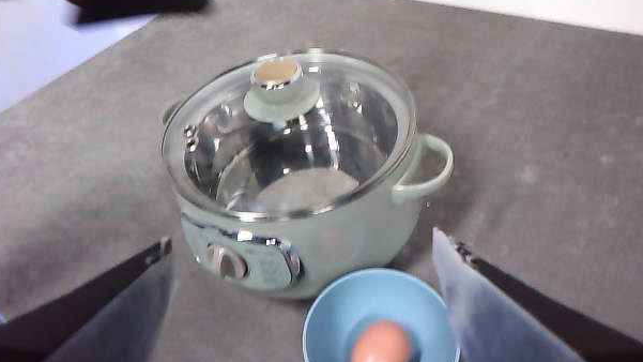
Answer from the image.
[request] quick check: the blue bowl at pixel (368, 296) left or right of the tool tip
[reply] Right.
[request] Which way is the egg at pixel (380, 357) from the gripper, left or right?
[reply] Right.
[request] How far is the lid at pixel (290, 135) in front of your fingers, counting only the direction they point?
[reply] 41.9 cm.
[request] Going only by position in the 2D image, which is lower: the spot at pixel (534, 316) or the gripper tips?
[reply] The spot at pixel (534, 316).
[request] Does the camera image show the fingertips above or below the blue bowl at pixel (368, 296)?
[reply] Above.
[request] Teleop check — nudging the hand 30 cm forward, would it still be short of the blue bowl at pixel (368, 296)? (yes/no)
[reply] No.
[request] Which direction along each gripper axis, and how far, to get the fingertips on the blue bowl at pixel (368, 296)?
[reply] Right 5.3 cm; down 19.3 cm; forward 23.5 cm.
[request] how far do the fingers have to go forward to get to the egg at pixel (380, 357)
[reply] 18.2 cm.
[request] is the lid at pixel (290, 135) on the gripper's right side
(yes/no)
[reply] No.
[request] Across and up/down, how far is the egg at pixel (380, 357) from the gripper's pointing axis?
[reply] Right 5.6 cm; down 21.1 cm.
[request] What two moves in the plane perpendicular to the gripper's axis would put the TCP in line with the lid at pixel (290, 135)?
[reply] Left 2.1 cm; down 10.6 cm.
